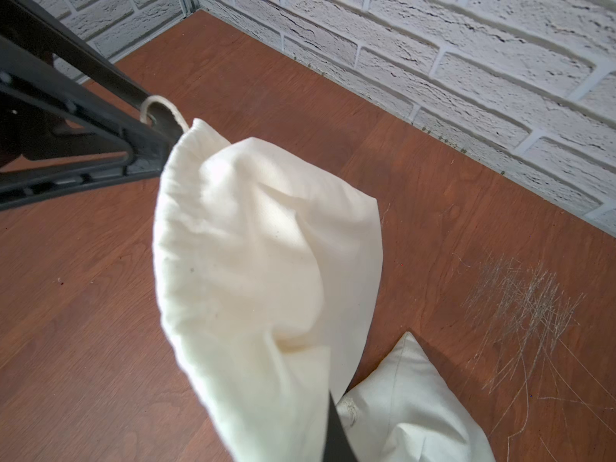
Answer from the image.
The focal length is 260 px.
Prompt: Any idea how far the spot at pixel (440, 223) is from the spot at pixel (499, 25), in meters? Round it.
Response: About 0.24 m apart.

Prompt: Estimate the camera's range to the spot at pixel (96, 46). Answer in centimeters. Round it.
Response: Roughly 54 cm.

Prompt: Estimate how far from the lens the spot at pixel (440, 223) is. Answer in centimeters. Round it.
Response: Depth: 39 cm.

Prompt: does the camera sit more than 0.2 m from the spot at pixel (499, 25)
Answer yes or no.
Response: Yes

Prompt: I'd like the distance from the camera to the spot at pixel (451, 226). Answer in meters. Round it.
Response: Roughly 0.39 m.

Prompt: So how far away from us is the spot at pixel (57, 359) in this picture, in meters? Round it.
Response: 0.31 m from the camera.

